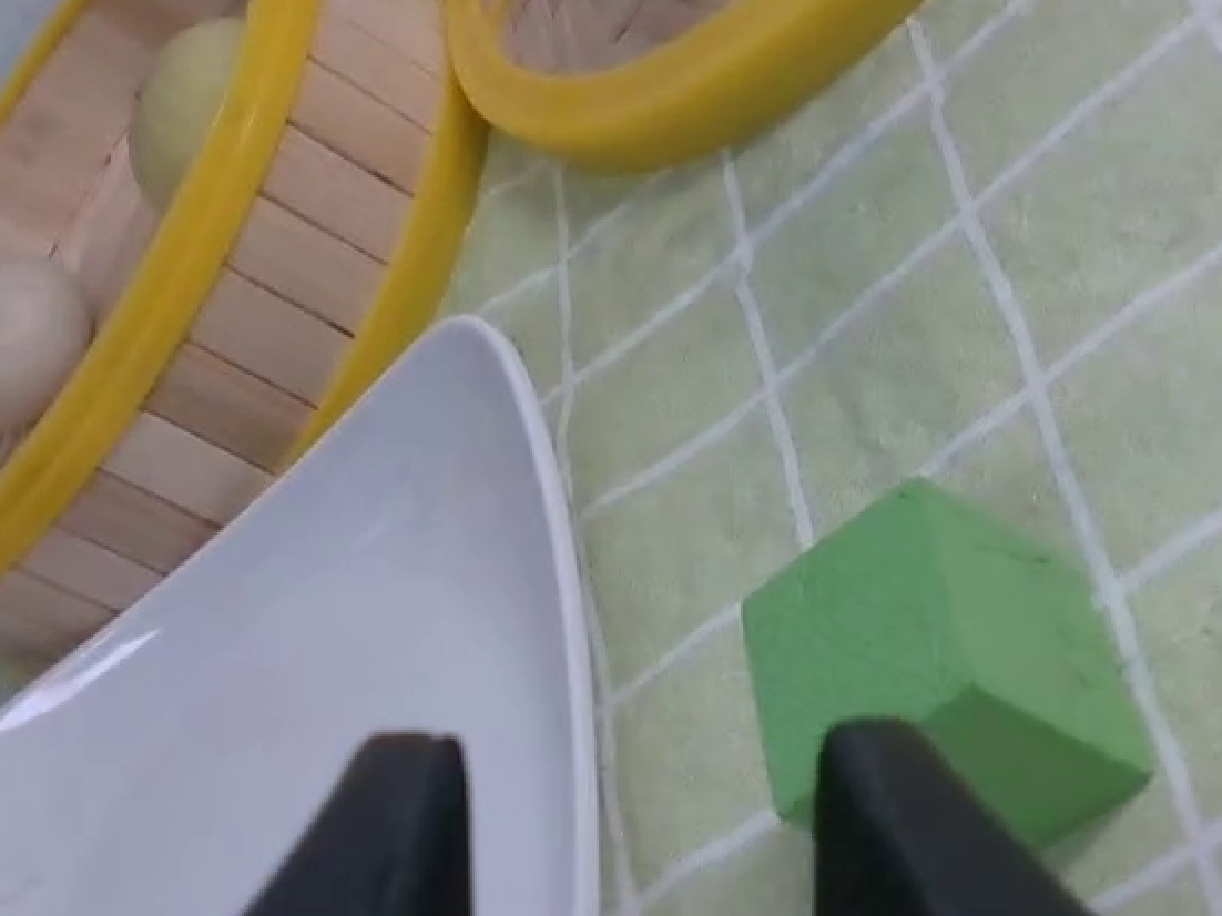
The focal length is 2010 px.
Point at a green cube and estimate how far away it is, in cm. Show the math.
Pixel: (928, 617)
Opposite edges: (764, 740), (1102, 619)
Size in the image = sqrt((1102 - 764)**2 + (740 - 619)**2) = 359 px
True size ~ 4.9 cm
Depth = focal length * true size / size in the image = 2010 * 4.9 / 359 = 27.4 cm
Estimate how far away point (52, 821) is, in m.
0.49
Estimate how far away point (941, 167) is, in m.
0.35
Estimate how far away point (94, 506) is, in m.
0.47
